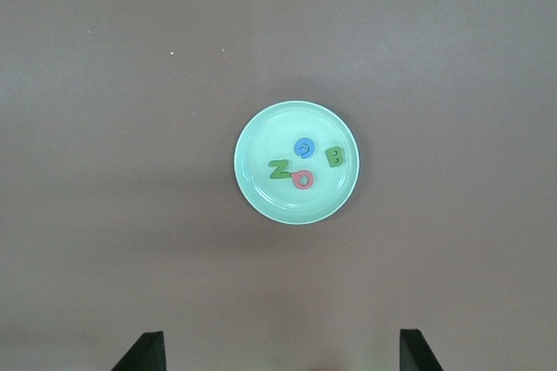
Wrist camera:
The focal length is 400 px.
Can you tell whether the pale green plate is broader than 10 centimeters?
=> yep
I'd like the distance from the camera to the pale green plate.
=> Depth: 65.0 centimeters.
